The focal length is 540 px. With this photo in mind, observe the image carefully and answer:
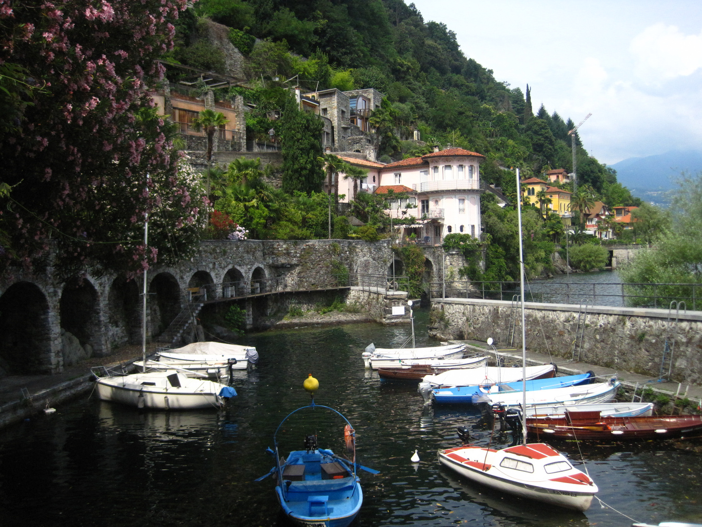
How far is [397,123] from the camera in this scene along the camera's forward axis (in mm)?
77875

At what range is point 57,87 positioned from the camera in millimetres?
10734

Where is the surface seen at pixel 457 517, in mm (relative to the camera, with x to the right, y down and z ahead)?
(2253, 5402, 11383)

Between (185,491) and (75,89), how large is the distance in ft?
30.3

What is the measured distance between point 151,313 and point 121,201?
17.6 m

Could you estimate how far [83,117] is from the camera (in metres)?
11.5

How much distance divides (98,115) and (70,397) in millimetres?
12808

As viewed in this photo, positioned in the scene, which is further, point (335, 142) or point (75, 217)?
point (335, 142)

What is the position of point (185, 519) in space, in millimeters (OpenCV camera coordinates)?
(-3501, 5403, 11297)

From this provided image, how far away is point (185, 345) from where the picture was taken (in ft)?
91.2

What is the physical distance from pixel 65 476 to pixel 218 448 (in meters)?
3.96

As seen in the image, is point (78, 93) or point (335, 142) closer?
point (78, 93)

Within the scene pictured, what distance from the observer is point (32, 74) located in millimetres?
10320

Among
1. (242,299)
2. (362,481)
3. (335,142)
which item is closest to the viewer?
(362,481)

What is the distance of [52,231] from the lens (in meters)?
13.3

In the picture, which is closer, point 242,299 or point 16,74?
point 16,74

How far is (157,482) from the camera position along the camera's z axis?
13172 mm

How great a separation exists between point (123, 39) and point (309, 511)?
11551mm

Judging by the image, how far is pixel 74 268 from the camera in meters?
15.6

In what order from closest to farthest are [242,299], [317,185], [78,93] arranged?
[78,93]
[242,299]
[317,185]

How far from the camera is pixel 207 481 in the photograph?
13.2m

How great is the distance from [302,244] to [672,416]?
104 ft

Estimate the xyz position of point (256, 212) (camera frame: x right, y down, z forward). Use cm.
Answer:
(-740, -394, 4181)
